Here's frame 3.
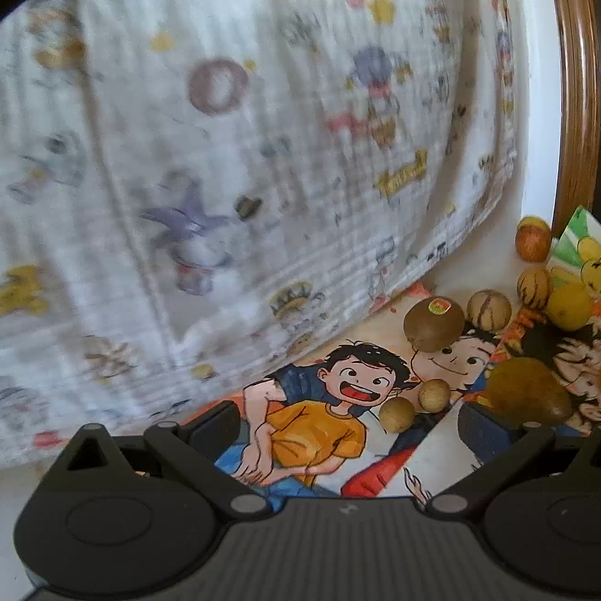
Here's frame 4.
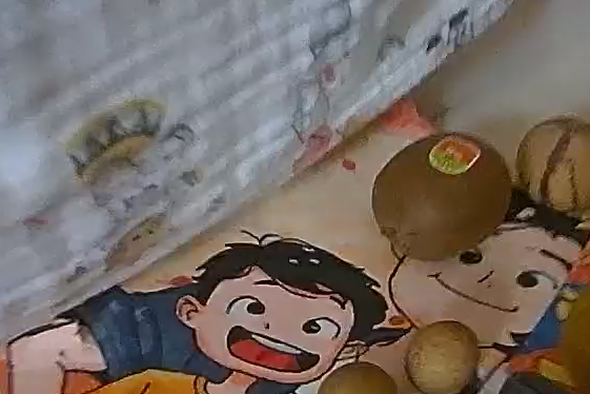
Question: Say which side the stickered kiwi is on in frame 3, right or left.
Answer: right

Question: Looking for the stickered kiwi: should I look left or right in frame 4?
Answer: right

